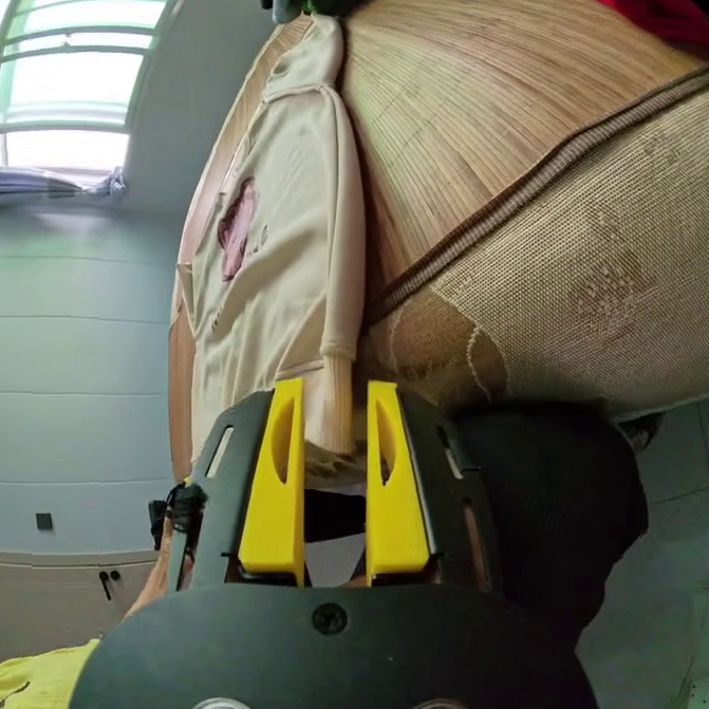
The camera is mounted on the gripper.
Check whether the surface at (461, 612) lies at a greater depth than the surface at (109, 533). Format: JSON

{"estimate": false}

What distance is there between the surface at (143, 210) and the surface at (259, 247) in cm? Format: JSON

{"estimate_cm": 232.0}

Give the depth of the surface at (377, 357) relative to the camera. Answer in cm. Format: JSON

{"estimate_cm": 17.4}

